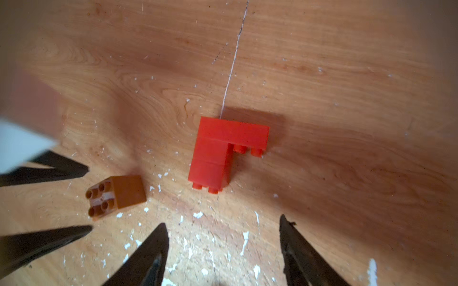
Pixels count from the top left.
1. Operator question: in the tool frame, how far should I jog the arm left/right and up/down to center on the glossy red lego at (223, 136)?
left by 2 millimetres, up by 26 millimetres
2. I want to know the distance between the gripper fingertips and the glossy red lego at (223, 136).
72 millimetres
